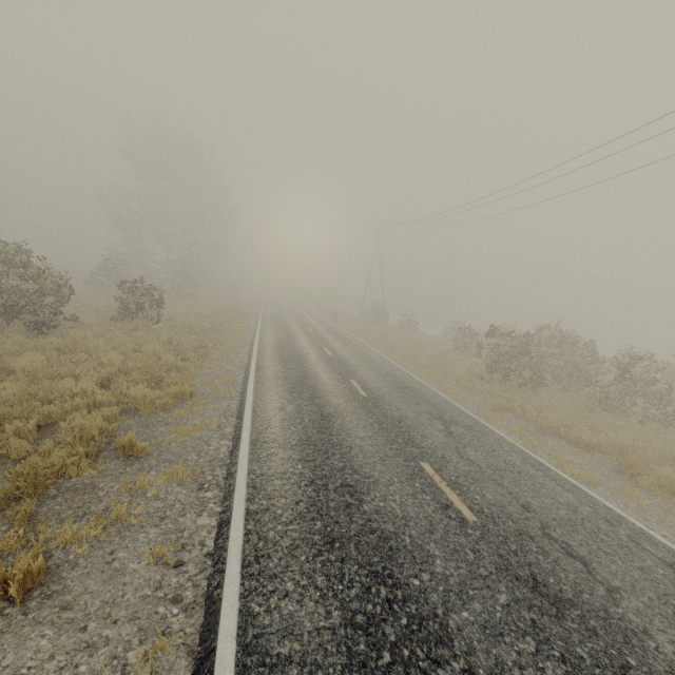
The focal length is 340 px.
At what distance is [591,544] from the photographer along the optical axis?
5312 millimetres

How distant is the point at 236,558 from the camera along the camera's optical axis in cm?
409

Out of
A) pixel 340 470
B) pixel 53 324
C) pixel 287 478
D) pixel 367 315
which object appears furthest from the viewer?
pixel 367 315

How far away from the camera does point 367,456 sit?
274 inches

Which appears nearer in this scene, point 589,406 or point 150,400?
point 150,400

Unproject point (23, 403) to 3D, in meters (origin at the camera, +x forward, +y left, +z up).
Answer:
(6.62, 6.15, -1.29)

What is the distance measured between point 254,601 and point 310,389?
24.0 feet

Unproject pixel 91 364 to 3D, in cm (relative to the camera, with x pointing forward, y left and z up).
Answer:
(1000, 730, -80)

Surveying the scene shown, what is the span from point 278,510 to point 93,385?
624 cm

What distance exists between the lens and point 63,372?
9.24 metres

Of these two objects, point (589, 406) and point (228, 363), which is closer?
point (228, 363)

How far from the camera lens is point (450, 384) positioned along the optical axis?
15867 millimetres

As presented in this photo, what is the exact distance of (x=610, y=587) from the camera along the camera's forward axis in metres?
4.45

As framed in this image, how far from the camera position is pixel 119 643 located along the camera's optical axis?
3137mm

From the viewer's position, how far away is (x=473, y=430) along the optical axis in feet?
31.5

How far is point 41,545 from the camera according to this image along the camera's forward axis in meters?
3.93

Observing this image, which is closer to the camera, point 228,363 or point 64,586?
point 64,586

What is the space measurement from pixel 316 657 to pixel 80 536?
10.6 feet

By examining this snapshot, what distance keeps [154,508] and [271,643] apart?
2700mm

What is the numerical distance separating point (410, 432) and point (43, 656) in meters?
7.13

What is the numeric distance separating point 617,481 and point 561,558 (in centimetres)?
515

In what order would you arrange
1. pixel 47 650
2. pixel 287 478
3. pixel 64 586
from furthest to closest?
pixel 287 478 → pixel 64 586 → pixel 47 650

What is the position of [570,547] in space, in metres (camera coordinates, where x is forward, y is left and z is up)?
(5.12, -3.53, -3.20)
